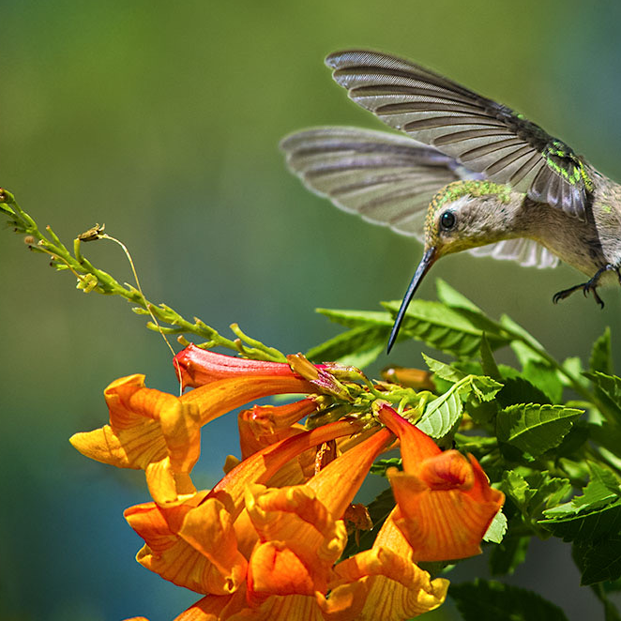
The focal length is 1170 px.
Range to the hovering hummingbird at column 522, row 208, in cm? 29.0 centimetres.
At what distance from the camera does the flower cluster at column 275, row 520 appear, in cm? 19.4 centimetres.
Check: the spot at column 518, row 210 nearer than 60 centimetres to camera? Yes.
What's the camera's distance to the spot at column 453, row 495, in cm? 19.6 centimetres.
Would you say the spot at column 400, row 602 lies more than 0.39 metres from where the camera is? No.
